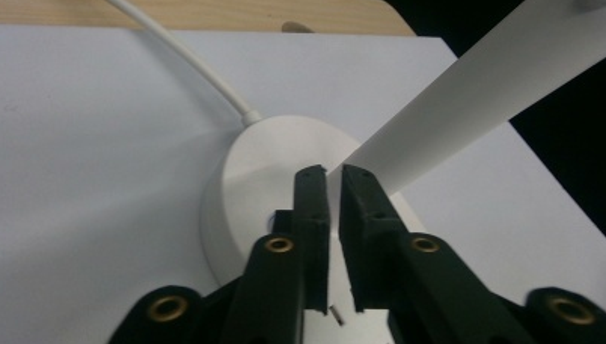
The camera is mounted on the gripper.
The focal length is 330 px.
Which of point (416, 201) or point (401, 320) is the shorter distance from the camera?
point (401, 320)
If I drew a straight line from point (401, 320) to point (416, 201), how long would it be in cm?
17.5
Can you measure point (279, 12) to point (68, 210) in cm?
25.9
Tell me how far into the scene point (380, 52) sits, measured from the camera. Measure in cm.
32.6
